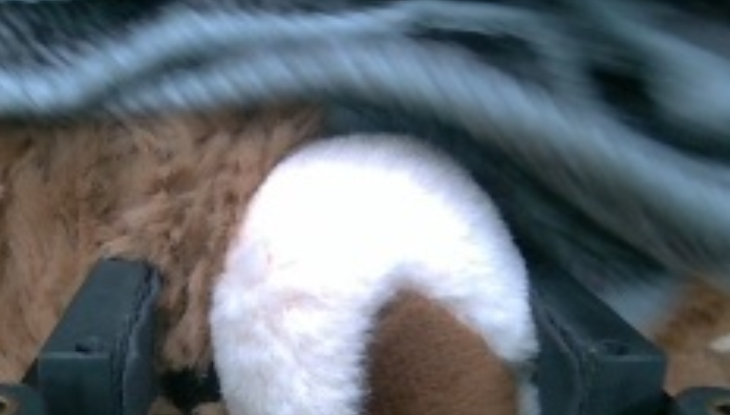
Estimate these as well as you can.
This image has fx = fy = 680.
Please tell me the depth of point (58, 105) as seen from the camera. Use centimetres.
9.5 cm
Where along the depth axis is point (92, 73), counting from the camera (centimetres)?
9.9 cm
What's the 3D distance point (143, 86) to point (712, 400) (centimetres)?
8.0 cm
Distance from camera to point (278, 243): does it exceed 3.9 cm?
yes
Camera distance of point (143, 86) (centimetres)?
9.6 cm
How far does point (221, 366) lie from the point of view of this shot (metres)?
0.088 m
